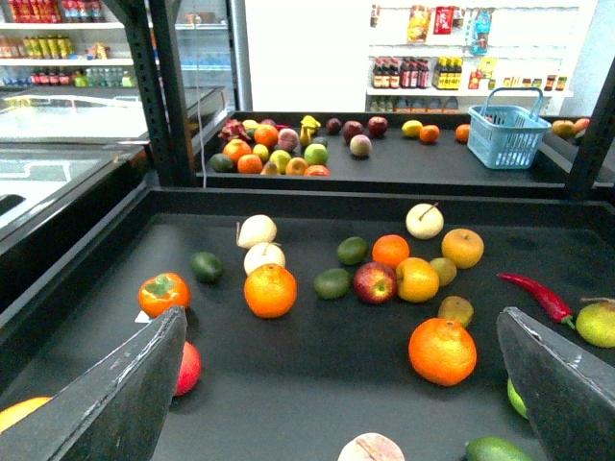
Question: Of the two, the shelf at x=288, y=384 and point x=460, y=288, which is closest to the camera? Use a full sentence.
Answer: Of the shelf at x=288, y=384 and point x=460, y=288, the camera is closer to the shelf at x=288, y=384.

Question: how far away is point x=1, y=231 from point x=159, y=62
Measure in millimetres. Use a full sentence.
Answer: Measured point to point, point x=159, y=62 and point x=1, y=231 are 501 mm apart.

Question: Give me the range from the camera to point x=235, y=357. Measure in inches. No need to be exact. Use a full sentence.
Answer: The distance from the camera to point x=235, y=357 is 25 in.

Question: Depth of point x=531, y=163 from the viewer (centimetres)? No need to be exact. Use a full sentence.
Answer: Point x=531, y=163 sits 130 cm from the camera.

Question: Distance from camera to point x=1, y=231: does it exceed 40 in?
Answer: no

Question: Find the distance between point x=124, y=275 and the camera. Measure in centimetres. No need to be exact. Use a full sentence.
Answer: Point x=124, y=275 appears at a camera distance of 83 cm.

